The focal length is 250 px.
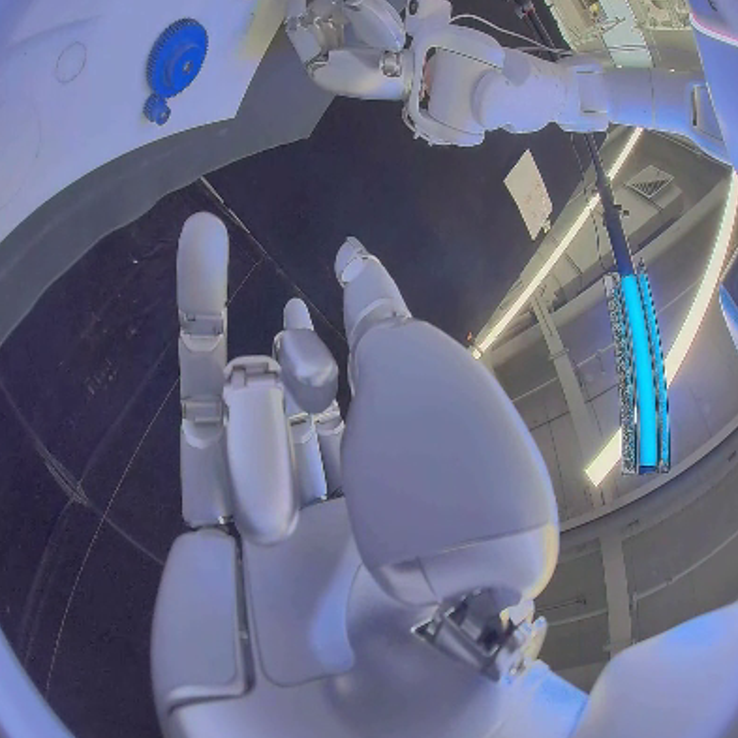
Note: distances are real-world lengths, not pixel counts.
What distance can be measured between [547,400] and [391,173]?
2.40 metres

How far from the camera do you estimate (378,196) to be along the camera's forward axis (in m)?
0.82

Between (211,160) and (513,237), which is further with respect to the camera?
(513,237)

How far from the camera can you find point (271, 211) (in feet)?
2.58

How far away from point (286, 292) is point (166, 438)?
583mm

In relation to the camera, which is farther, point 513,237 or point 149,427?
point 513,237

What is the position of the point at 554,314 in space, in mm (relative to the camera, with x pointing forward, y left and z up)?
(2388, -2126, 463)

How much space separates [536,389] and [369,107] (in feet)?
8.51

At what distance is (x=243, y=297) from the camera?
78.4 cm

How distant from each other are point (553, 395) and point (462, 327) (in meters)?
1.81

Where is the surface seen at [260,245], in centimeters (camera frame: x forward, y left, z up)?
(82.4, 40.0, 35.7)

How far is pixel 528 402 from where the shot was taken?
2.38 m

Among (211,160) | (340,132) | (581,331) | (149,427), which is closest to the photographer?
(211,160)

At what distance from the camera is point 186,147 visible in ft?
0.71

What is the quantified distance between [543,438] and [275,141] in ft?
9.09

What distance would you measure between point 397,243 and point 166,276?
80.0cm

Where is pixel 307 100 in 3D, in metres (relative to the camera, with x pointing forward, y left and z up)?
(0.423, 0.142, 0.476)

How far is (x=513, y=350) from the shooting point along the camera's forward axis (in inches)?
103.21

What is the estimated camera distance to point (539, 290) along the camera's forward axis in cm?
243.7

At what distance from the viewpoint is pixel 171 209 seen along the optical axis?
0.60m

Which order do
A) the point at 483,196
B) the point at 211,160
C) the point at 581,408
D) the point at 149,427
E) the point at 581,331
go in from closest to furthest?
the point at 211,160 → the point at 149,427 → the point at 483,196 → the point at 581,408 → the point at 581,331

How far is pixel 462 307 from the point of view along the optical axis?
3.510ft

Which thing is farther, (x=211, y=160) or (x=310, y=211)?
(x=310, y=211)
